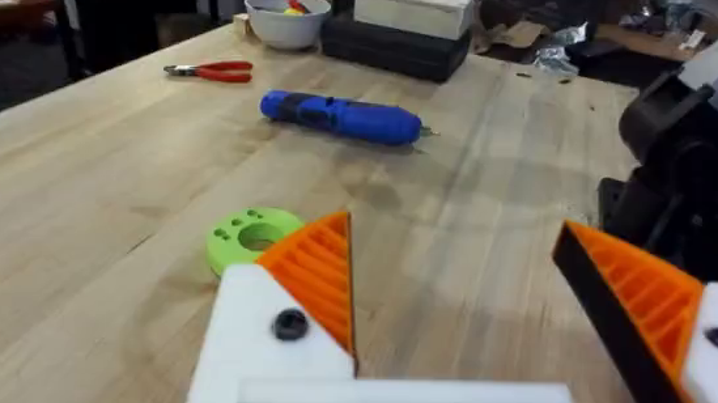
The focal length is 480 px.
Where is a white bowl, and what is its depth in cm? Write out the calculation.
Location: (287, 32)
Edge pixels: (250, 20), (323, 20)
Span in the image = 323 - 250 = 73 px
True span ≈ 12.2 cm
Distance = focal length × true span / span in the image = 480 × 12.2 / 73 = 80.2 cm
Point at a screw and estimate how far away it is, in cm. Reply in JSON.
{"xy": [289, 326], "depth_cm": 13.1}
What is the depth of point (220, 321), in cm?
13.0
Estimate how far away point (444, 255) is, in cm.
43.1
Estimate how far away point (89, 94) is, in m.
0.636
